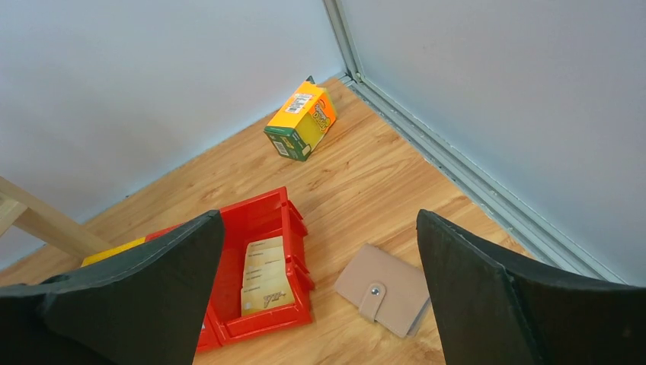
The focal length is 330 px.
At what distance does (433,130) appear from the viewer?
55.6 centimetres

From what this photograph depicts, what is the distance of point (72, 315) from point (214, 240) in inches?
3.01

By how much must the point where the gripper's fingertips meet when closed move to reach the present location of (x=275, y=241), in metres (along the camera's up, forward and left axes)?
(-0.075, 0.352, 0.062)

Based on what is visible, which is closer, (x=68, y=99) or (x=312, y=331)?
(x=312, y=331)

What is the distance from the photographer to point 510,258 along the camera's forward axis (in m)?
0.089

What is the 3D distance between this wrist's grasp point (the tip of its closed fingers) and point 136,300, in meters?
0.080

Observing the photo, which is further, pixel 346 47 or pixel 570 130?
pixel 346 47

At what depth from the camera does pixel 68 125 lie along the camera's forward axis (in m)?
0.646

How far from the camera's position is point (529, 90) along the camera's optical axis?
1.038 ft

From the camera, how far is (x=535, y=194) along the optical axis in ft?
1.286

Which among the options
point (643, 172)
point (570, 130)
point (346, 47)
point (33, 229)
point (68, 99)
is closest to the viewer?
point (643, 172)

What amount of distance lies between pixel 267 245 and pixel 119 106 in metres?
0.443

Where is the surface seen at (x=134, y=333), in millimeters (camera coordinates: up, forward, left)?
(-37, 79, 45)

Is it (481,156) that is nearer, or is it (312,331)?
(312,331)

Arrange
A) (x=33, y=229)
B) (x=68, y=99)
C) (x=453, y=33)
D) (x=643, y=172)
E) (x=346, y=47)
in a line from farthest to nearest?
(x=346, y=47) > (x=68, y=99) > (x=33, y=229) > (x=453, y=33) > (x=643, y=172)

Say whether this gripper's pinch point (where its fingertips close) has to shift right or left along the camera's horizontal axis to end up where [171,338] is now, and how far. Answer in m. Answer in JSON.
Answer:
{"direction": "left", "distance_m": 0.039}

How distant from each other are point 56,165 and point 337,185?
23.59 inches

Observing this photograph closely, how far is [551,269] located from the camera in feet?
0.262

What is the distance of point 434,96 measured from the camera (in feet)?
1.630

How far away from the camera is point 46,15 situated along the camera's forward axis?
539 mm

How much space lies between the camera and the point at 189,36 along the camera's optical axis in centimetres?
63.6

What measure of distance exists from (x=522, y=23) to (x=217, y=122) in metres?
0.632

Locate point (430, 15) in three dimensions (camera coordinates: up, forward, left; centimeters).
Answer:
(20.3, 39.8, -13.6)

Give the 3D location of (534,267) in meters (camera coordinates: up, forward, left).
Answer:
(-0.022, 0.082, -0.054)

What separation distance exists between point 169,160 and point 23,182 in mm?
282

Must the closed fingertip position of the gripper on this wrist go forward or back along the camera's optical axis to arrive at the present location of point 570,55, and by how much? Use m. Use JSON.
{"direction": "forward", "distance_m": 0.109}

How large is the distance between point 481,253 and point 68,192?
87.2 cm
